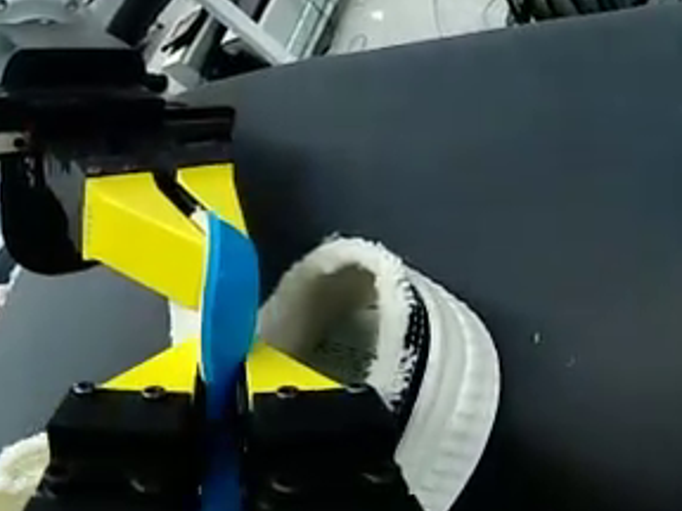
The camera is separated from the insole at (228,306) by 10.4 centimetres.
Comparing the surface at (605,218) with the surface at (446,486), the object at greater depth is the surface at (605,218).
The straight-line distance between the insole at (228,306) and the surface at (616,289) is 11.1 centimetres.
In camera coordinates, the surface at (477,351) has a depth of 12.5 centimetres.
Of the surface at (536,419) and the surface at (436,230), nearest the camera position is the surface at (536,419).
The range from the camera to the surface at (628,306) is 12.9 centimetres.
